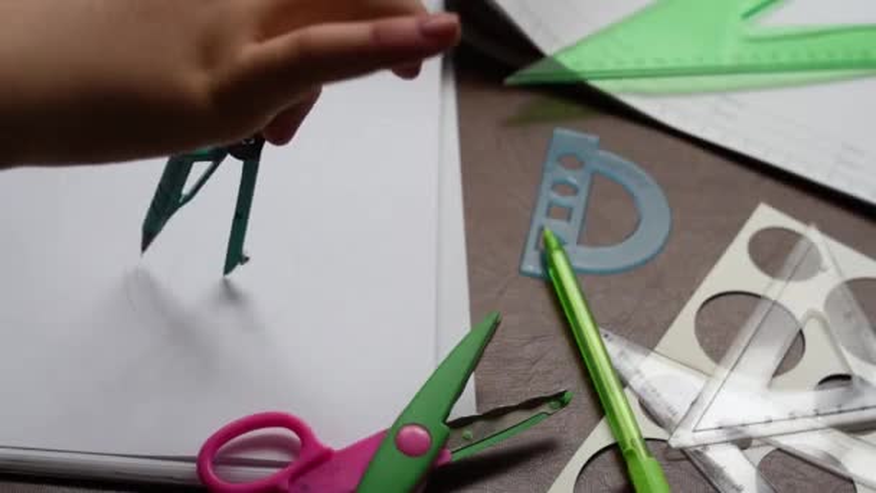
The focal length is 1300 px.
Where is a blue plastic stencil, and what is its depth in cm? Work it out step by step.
Location: (579, 203)
Edges: (545, 169), (654, 255)
Size in the image = √((654 - 545)² + (255 - 169)²) = 139 px
Physical size ≈ 7.5 cm
Distance = focal length · physical size / size in the image = 1300 · 7.5 / 139 = 70.1 cm
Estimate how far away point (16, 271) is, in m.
0.635
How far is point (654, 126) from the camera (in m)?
0.743
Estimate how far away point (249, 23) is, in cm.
47.3
